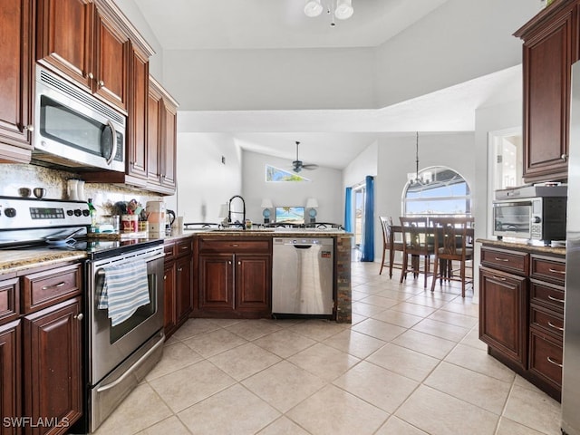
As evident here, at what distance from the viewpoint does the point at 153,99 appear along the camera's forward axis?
2.51 meters

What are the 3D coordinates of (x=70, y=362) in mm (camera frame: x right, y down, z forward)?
(-967, 636, 1226)

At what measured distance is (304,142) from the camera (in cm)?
691

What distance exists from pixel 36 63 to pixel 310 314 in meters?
2.58

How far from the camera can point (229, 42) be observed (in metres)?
3.06

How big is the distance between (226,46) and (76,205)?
7.59 ft

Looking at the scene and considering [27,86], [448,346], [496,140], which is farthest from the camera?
[496,140]

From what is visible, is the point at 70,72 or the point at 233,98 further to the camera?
the point at 233,98

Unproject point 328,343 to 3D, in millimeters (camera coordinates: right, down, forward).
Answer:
(313, 1026, 2262)

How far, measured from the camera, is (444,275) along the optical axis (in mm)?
4242

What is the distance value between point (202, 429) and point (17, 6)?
207 cm

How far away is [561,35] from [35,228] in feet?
10.8

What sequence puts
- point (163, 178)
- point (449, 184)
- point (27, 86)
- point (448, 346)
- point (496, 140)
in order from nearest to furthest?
point (27, 86) → point (448, 346) → point (163, 178) → point (496, 140) → point (449, 184)

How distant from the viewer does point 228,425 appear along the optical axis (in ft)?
4.49

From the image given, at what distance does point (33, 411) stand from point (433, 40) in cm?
382

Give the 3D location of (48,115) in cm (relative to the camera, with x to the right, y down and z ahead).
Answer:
(-121, -51, 140)

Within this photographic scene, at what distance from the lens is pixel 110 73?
1816 mm

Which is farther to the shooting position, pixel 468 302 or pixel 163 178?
pixel 468 302

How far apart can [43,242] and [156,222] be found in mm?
992

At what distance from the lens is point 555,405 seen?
4.98ft

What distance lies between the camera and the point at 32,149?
1.31m

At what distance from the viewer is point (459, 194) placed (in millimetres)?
5805

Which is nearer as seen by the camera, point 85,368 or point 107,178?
point 85,368
